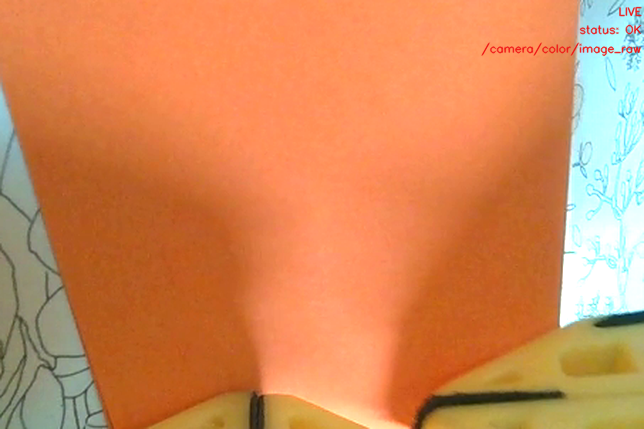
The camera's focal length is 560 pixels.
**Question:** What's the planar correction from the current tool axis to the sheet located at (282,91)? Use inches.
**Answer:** 0 to the right, then 2 up

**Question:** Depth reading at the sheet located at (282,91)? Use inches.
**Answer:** 3

